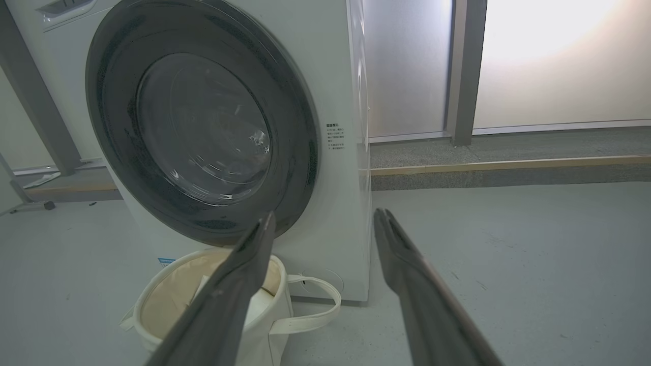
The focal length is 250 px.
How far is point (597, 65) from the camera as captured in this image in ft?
3.488

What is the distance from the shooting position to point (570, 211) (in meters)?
0.887

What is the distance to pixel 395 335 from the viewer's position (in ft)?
1.891

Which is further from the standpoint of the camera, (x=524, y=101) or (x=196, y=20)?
(x=524, y=101)

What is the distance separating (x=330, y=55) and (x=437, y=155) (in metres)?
1.004

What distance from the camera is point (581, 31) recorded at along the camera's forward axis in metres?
1.013

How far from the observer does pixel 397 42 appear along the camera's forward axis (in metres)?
1.211

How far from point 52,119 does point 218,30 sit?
7.242 ft

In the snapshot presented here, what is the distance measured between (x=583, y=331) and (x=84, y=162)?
2.805 m

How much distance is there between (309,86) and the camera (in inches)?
16.76

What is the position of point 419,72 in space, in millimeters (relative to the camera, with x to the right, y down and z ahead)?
(487, -549, 1258)

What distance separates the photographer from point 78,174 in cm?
178.2

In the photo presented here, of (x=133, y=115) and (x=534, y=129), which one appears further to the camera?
(x=534, y=129)

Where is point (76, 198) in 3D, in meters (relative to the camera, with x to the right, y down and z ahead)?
(-1.650, 0.117, 1.611)

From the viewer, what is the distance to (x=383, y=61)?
126.3cm

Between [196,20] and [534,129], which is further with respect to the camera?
[534,129]

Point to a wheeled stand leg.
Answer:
[30, 203]

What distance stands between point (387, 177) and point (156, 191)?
94.1 cm
